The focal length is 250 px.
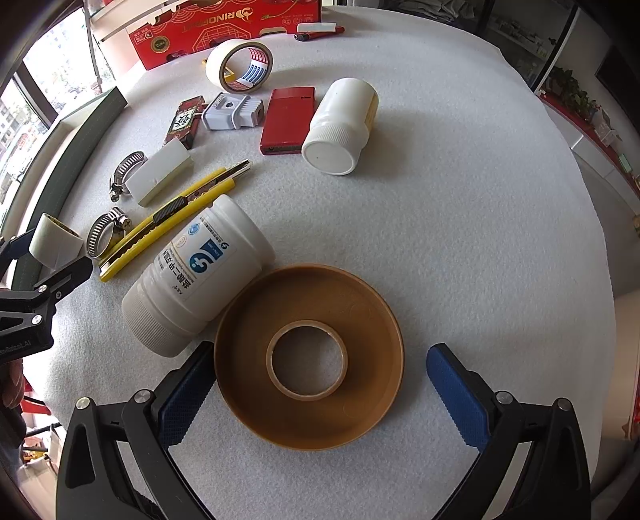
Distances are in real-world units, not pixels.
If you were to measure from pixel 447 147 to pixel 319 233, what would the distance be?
0.120 metres

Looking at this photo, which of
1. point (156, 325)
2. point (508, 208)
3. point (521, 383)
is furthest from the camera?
point (508, 208)

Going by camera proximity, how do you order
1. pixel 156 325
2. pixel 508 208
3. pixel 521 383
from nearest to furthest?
pixel 156 325
pixel 521 383
pixel 508 208

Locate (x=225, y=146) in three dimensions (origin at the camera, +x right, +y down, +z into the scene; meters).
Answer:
(-0.069, -0.089, 0.147)

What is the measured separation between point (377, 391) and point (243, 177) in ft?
0.459

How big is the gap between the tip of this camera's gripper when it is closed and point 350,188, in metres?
0.087

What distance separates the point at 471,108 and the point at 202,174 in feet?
0.805

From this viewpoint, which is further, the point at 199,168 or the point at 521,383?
the point at 199,168

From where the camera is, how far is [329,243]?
4.96 inches

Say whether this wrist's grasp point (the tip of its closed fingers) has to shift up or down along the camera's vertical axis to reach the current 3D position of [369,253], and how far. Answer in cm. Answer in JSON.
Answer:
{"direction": "up", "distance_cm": 4.7}

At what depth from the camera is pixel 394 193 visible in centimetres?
13.5

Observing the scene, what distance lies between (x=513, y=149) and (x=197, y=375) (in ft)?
0.930

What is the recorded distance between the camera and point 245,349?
0.106m

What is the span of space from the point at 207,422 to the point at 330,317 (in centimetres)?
8.5

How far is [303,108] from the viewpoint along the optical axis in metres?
0.142

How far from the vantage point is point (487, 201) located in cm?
13.6

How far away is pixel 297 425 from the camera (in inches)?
3.77

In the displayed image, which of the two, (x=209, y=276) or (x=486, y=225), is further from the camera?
(x=486, y=225)

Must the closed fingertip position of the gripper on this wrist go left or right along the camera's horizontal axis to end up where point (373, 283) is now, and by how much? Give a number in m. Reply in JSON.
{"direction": "right", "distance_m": 0.024}

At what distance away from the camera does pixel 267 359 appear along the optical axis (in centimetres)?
10.4

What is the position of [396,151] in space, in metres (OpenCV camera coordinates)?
(0.049, -0.081, 0.145)

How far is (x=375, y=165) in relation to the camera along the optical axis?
14.1cm

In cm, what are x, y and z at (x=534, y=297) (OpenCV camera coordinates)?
(13.8, 1.6, 11.7)

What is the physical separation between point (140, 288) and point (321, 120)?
0.399ft

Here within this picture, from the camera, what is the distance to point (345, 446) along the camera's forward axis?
97mm

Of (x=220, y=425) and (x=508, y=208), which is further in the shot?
(x=508, y=208)

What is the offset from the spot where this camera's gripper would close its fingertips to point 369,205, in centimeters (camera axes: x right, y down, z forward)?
(2.5, -7.5, 0.4)
